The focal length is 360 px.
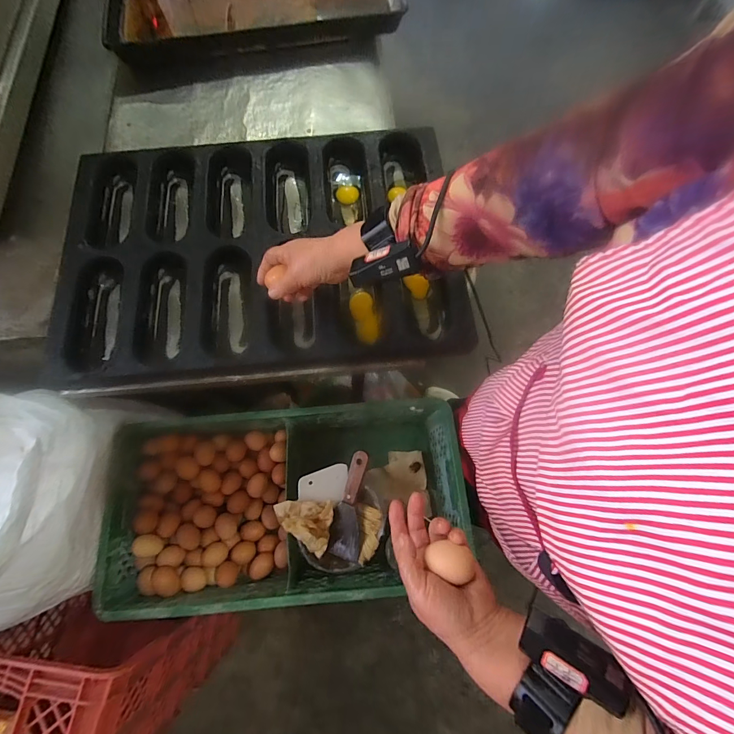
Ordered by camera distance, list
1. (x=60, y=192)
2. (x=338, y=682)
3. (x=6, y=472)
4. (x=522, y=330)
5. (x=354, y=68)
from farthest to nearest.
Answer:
(x=522, y=330) > (x=338, y=682) > (x=354, y=68) > (x=60, y=192) > (x=6, y=472)

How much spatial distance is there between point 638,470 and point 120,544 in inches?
31.97

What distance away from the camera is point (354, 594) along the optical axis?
1.953 ft

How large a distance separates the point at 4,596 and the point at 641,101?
0.898 meters

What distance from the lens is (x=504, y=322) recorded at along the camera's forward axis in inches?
52.74

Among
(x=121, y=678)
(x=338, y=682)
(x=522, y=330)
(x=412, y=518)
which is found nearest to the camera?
(x=412, y=518)

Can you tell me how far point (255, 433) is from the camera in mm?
793

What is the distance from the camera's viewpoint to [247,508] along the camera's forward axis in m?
0.753

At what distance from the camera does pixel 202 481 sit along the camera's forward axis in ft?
2.363

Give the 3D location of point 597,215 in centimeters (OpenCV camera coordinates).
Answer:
(16.6, -11.0, 26.2)

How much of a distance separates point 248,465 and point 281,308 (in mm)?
401

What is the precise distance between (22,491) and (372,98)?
86.9cm

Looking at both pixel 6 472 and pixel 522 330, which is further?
pixel 522 330

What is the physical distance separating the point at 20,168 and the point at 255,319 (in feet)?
1.963

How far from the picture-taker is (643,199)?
23.5 centimetres

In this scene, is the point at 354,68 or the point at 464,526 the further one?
the point at 354,68

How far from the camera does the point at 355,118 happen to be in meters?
0.677

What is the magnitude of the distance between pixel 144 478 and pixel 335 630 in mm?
750

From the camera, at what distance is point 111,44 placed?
653mm

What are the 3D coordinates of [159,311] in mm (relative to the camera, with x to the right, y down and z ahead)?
(-321, -86, 536)

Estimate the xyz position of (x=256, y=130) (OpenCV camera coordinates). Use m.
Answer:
(-0.212, -0.447, 0.660)

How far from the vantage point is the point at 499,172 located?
0.988ft

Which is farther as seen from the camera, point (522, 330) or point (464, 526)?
point (522, 330)
